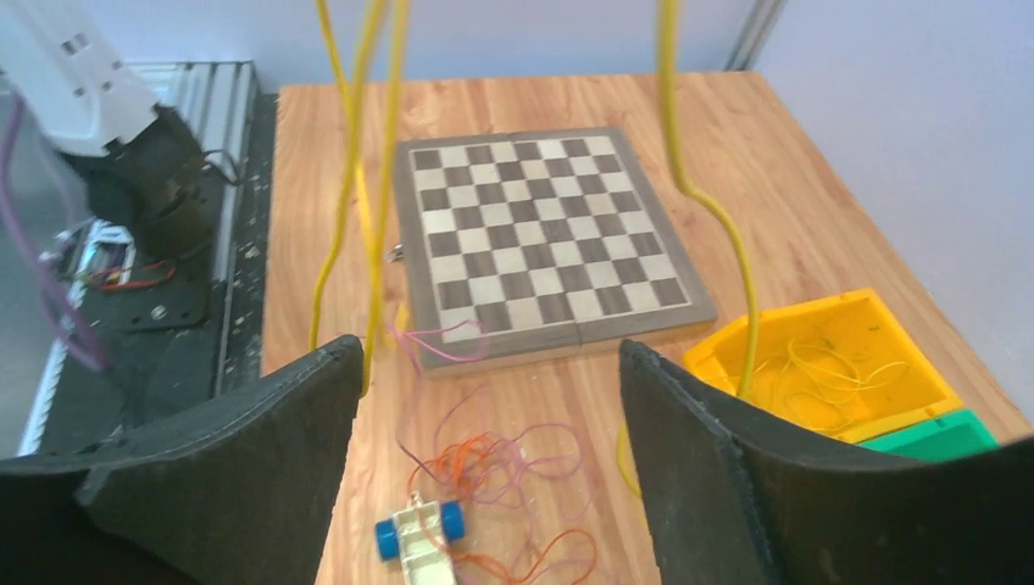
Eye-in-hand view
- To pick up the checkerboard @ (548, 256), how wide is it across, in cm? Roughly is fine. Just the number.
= 29
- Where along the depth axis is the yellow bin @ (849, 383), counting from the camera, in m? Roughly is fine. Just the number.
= 0.50
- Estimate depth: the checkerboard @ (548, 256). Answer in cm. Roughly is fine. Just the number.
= 53
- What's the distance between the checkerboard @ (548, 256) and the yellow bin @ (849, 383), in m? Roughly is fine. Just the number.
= 0.32
